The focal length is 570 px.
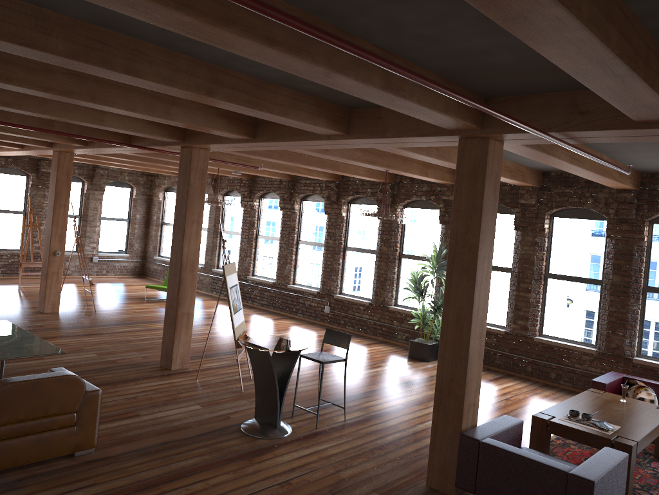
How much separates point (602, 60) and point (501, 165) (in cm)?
236

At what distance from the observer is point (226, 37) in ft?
9.53

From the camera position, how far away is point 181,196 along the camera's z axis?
7917 mm

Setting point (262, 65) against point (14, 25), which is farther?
point (262, 65)

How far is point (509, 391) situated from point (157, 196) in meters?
12.3

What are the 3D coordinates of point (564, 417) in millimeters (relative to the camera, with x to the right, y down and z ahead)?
(2299, 1920, 5588)

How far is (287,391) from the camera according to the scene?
7.39m

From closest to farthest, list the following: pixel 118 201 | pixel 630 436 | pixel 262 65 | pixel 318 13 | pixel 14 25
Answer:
pixel 318 13 → pixel 14 25 → pixel 262 65 → pixel 630 436 → pixel 118 201

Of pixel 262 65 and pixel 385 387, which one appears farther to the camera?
pixel 385 387

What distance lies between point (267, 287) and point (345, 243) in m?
2.55

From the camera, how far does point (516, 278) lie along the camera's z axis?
31.4ft

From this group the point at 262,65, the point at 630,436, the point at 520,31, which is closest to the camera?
the point at 520,31

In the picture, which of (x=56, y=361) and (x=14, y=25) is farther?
(x=56, y=361)

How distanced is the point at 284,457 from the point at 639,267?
6020mm

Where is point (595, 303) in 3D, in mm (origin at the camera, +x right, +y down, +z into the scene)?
(4134, 1284, 8858)

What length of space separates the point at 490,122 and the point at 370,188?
23.1ft

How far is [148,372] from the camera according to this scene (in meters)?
7.65

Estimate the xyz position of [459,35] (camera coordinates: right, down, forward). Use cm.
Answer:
(76, -108, 333)

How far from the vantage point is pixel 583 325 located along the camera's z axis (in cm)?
896

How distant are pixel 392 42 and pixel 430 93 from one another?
2.34 ft

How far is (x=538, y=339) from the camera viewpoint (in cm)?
924

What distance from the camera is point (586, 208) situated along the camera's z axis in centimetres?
884

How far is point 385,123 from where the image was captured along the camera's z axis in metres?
5.44
